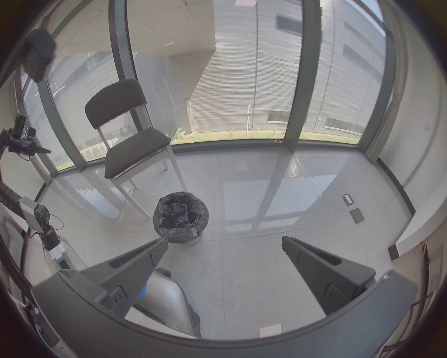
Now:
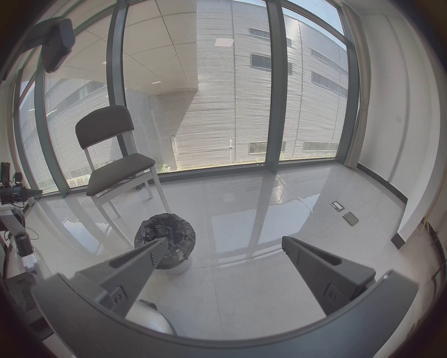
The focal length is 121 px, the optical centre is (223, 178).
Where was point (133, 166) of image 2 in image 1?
[148, 146]
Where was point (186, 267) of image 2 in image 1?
[198, 239]
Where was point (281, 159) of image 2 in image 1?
[301, 136]
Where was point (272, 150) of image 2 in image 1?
[293, 126]
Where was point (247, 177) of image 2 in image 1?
[263, 153]
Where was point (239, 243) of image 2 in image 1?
[247, 221]
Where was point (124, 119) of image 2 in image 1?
[135, 94]
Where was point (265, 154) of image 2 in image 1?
[285, 130]
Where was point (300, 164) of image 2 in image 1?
[320, 146]
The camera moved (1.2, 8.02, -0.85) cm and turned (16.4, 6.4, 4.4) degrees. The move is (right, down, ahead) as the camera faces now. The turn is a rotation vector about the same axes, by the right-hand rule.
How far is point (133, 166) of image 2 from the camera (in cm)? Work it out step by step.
In image 1: (148, 146)
Lens distortion: too large to triangulate
Depth ≈ 51.7 cm
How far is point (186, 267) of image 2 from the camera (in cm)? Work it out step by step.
In image 1: (198, 239)
Lens distortion: too large to triangulate
Depth ≈ 49.8 cm
